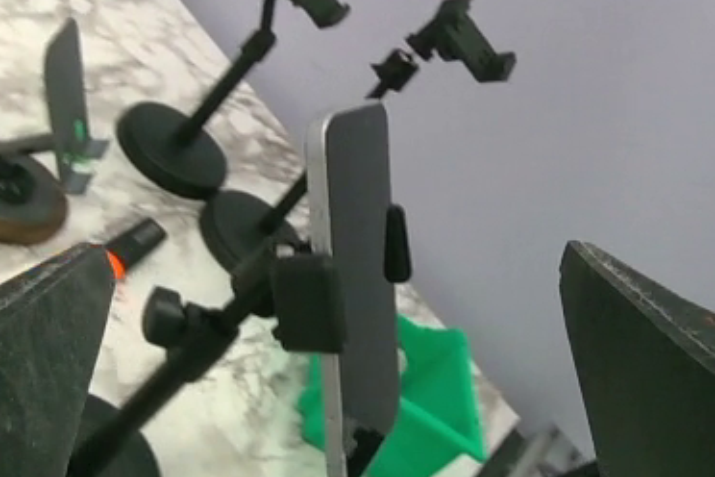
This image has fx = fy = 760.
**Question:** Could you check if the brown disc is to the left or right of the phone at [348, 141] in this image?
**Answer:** left

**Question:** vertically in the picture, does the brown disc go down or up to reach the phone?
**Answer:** up

